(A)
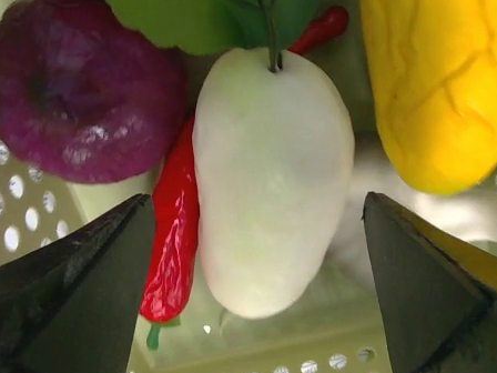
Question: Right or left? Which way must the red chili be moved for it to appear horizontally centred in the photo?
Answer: right

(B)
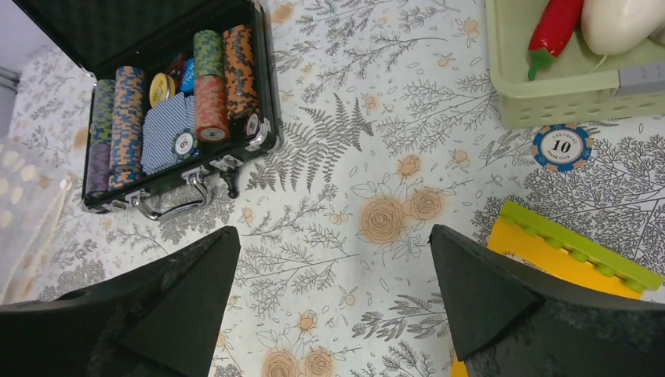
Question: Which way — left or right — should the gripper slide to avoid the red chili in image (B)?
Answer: left

